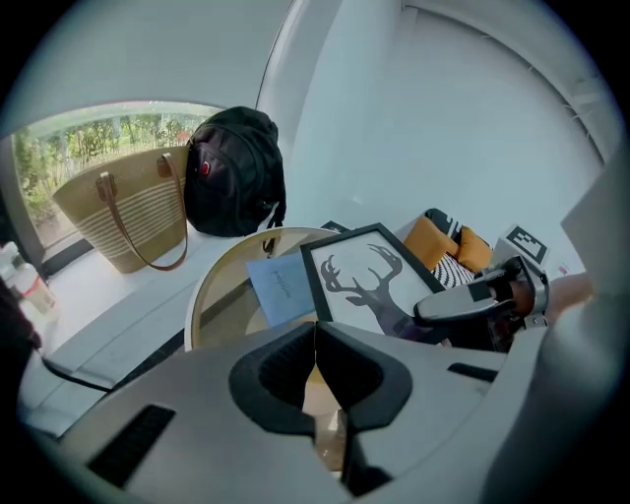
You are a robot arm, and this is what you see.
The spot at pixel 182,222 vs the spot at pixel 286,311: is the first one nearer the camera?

no

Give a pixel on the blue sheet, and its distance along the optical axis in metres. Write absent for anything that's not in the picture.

278,288, 0.282 m

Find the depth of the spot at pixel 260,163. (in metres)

0.301

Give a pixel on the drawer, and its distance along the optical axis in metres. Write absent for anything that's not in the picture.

absent

